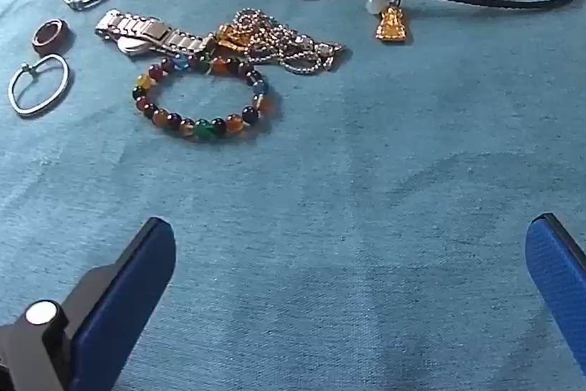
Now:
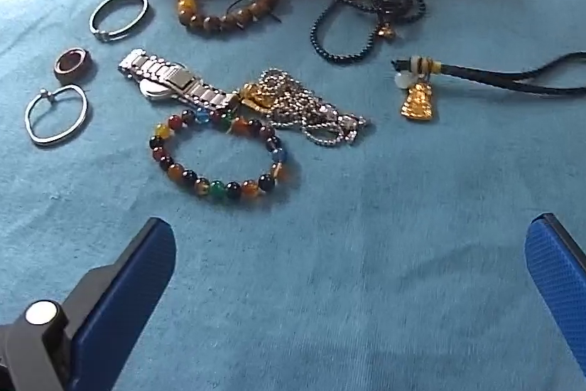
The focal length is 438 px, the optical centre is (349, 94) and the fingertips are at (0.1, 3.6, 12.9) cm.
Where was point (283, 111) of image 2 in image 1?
[259, 46]
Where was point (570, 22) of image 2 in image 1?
out of view
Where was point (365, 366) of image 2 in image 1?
[365, 283]
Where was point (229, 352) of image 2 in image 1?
[229, 286]
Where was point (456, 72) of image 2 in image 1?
out of view
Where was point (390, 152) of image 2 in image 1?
[368, 74]
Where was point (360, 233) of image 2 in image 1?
[346, 154]
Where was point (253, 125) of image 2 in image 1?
[232, 63]
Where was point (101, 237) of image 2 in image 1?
[93, 193]
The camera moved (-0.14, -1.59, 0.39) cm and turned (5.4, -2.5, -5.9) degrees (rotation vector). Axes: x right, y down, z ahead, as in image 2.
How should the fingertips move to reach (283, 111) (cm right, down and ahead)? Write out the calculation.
Match in image 1: (259, 46)
Lens distortion: small
With the camera's turn undone = (259, 46) rotated by (-5.4, 2.5, 5.9) degrees = (282, 80)
Shift in y = 80 - 111 = -31 px
Pixels from centre = 80 - 94 = -14 px
Depth = (focal length × move down - pixels from centre × move ahead) / shift = (438 × (-1.59) - (-14) × 0.39) / (-31) = (-696.42 - (-5.46)) / (-31) = -690.96 / (-31) = 22.3 cm
Right of the camera = (x - centre x) × depth / focal length = (283 - 349) × 22.3 / 438 = -3.4 cm
Down from the camera = (y - centre y) × depth / focal length = (111 - 94) × 22.3 / 438 = 0.9 cm
From the fingertips = (right, down, depth) - fingertips = (-3.4, 0.9, 22.3) - (0.1, 3.6, 12.9) = (-3.5, -2.7, 9.4) cm
If I closed now, would that point be between the fingertips? no
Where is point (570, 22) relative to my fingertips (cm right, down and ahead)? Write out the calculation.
Match in image 1: out of view, so can't triangulate
Estimated depth ≈ 28.3 cm
Right of the camera ≈ 15.9 cm
Down from the camera ≈ -5.2 cm
From the fingertips = (right, down, depth) - fingertips = (15.9, -5.2, 28.3) - (0.1, 3.6, 12.9) = (15.8, -8.8, 15.4) cm
If I closed now, would that point be between the fingertips? no
